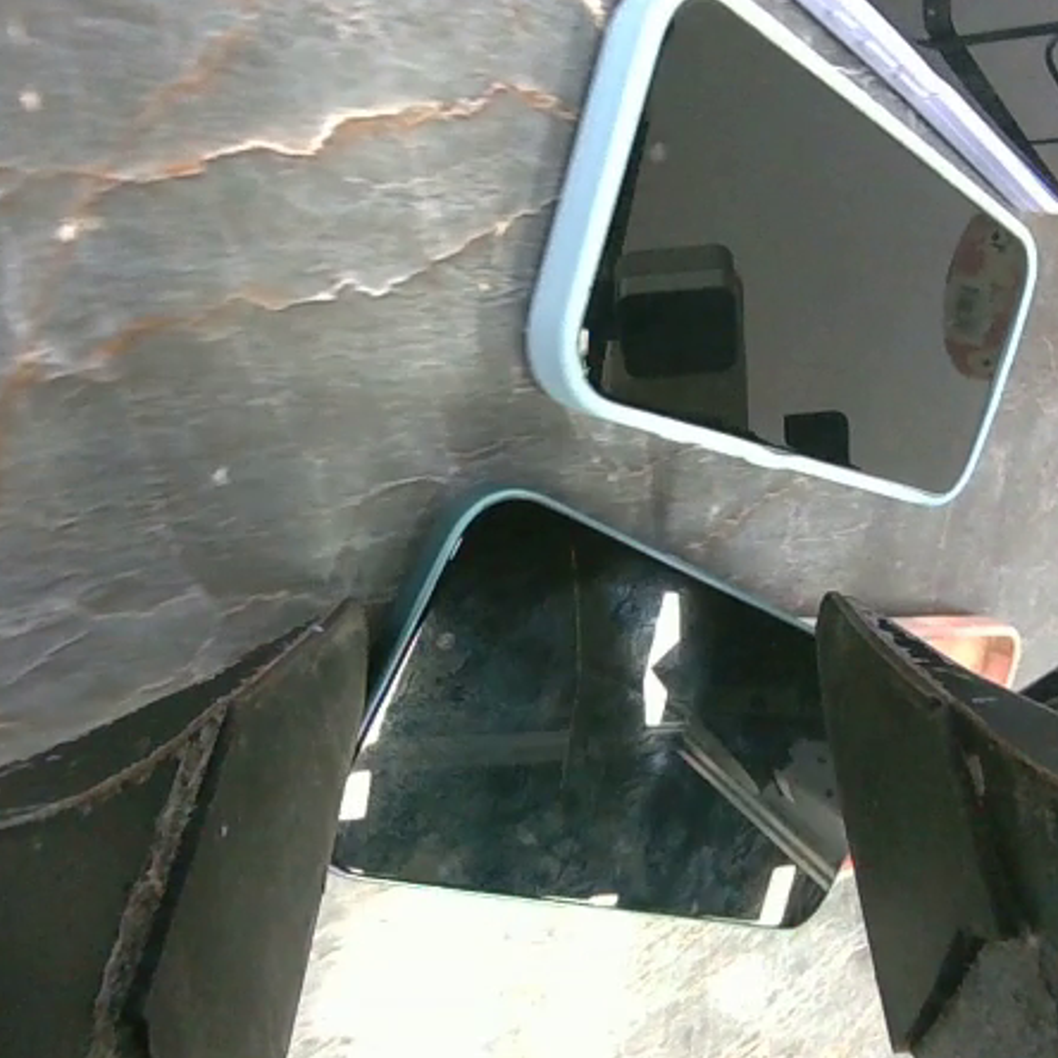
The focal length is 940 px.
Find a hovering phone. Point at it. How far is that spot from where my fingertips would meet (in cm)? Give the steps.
Where the fingertips would meet: at (591, 624), depth ≈ 14.9 cm
Hovering phone: at (775, 287), depth ≈ 18.2 cm
Forward = object depth − fingertip depth = 18.2 − 14.9 = 3.3 cm
Right of the fingertips ≈ 3.5 cm
Down from the fingertips ≈ -6.1 cm
Distance = √(forward² + right² + down²) = √(3.3² + 3.5² + (-6.1)²) = 7.8 cm
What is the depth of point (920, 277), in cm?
21.4
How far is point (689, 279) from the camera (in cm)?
16.7
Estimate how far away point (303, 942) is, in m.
0.118
